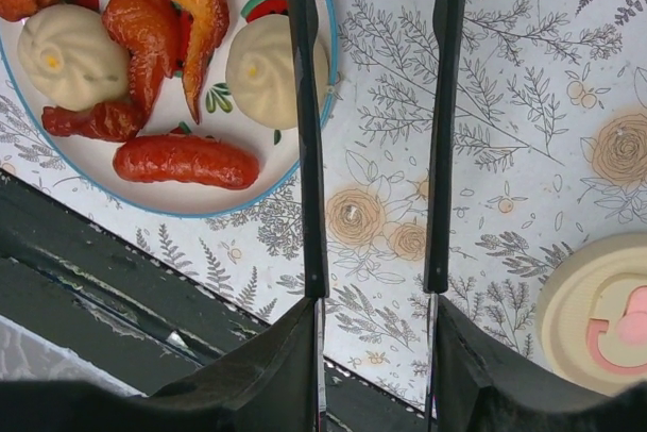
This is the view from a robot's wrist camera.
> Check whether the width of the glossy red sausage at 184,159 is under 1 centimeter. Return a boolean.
false
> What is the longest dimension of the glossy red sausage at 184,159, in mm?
about 87 millimeters
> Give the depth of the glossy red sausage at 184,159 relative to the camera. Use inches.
about 10.5 inches
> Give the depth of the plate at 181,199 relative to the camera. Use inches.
about 11.6 inches
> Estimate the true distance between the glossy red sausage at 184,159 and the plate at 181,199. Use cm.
about 3.8 centimeters
